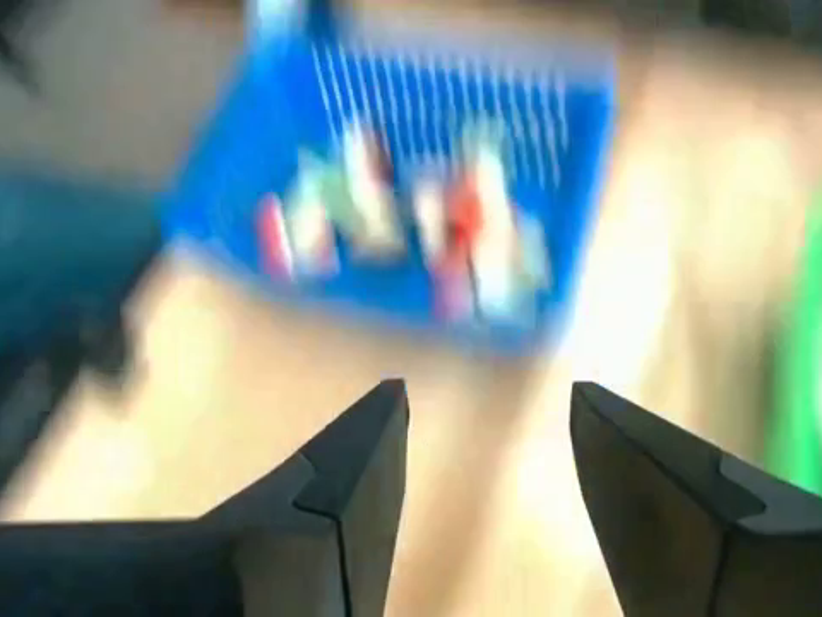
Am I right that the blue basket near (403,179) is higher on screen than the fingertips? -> yes
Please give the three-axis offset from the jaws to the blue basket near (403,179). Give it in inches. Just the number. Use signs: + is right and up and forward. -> -1.1, +0.9, +6.8
